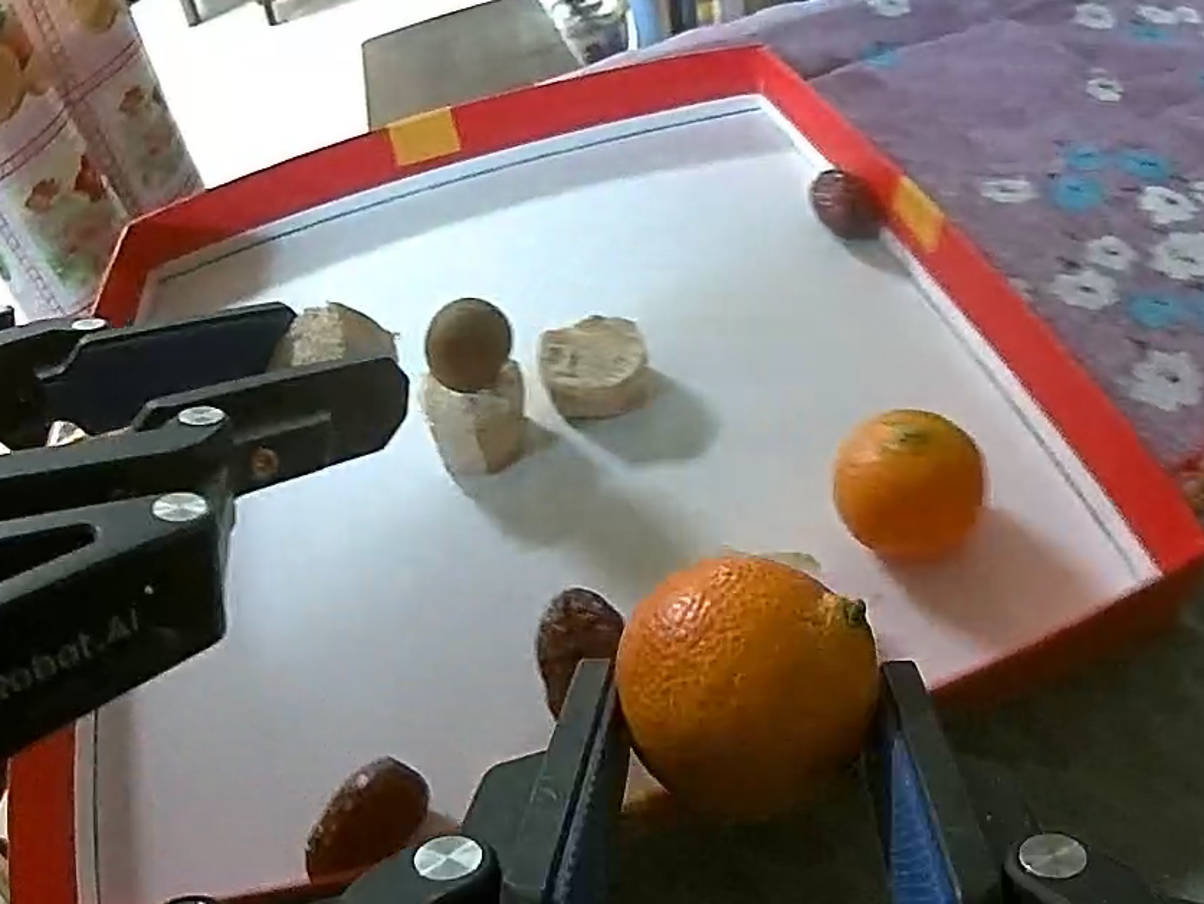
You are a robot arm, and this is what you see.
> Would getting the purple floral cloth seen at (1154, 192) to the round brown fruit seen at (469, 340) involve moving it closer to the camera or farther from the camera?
closer
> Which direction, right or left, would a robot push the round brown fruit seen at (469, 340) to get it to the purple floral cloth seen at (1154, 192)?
right
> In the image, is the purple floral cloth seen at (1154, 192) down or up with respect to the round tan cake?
up
